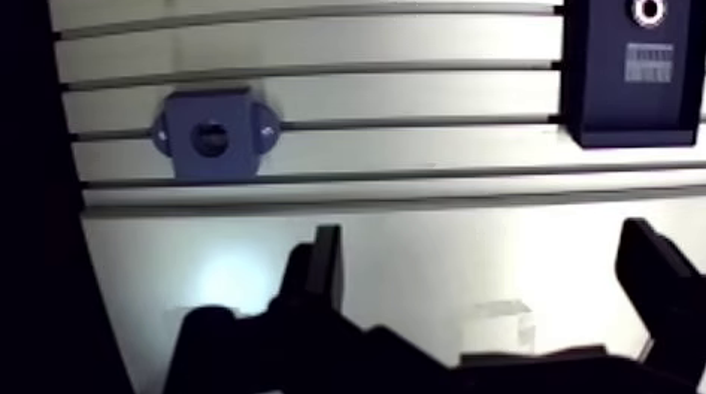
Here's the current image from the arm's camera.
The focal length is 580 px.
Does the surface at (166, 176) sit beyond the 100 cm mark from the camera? no
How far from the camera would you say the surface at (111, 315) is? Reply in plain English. Close to 58.0 cm.
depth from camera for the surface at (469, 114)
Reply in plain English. Depth: 49.5 cm.
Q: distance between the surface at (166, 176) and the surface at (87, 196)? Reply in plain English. My estimate is 9.4 cm.
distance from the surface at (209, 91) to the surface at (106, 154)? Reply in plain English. Best guess: 13.1 cm.
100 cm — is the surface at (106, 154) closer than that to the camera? yes
